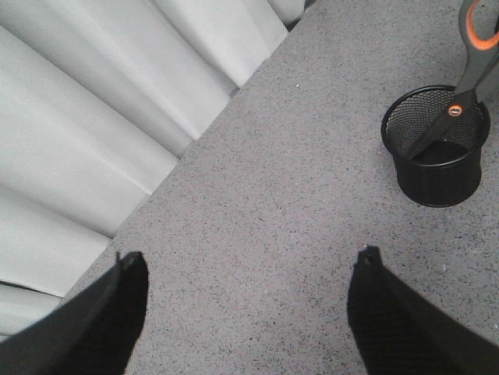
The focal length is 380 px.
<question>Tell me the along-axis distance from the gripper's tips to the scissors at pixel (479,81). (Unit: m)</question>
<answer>Roughly 0.218 m</answer>
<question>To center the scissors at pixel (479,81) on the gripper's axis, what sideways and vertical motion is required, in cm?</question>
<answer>Right 18.8 cm, then up 3.0 cm</answer>
